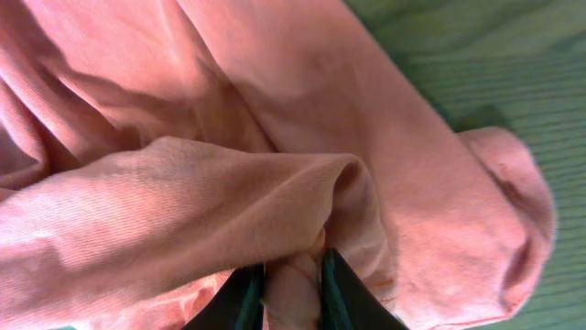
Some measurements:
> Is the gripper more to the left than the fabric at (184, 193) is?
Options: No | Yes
No
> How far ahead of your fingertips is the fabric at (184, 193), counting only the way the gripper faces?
1.6 cm
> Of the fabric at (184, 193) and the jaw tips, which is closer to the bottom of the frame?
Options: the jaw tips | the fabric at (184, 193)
the jaw tips
